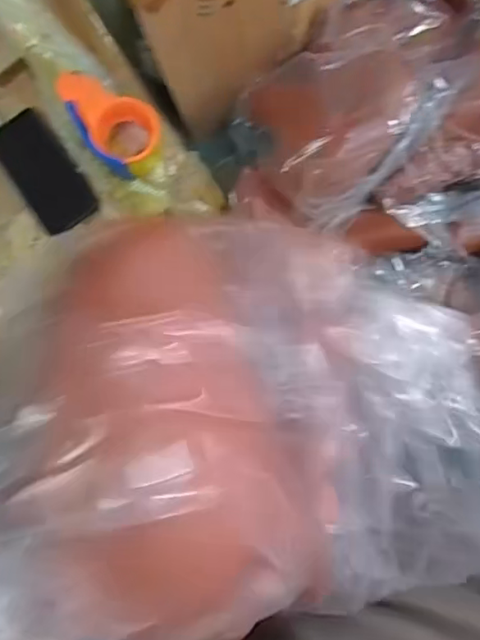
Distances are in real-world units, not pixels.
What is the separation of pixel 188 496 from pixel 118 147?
0.600 m

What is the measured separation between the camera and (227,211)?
710 mm

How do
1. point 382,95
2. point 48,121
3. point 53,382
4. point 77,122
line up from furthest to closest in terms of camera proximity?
point 48,121, point 77,122, point 382,95, point 53,382

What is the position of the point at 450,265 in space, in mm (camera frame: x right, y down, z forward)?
(250, -65, 654)

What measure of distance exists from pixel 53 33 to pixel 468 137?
1.701 feet

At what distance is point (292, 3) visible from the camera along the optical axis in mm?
632

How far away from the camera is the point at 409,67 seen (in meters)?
0.589

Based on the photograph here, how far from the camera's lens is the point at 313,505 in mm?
251

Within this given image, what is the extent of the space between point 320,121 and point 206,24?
0.506ft

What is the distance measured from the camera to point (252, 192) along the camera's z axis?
0.676 m

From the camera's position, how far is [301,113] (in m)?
0.619

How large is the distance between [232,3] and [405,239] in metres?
0.320

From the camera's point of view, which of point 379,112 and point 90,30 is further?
point 90,30

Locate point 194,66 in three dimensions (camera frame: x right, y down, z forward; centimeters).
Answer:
(-5.0, -28.2, 61.7)

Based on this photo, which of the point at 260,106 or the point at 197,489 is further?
the point at 260,106

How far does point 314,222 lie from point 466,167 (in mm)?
181

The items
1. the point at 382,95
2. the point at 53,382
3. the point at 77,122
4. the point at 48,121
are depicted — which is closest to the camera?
the point at 53,382

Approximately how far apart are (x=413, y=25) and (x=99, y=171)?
436 mm

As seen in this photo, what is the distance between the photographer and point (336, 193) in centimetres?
56.5

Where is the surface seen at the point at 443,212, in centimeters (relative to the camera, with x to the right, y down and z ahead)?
(24.1, -12.8, 65.2)

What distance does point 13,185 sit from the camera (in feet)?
2.424

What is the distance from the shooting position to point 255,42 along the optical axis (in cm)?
64.7

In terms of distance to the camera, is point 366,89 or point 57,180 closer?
point 366,89
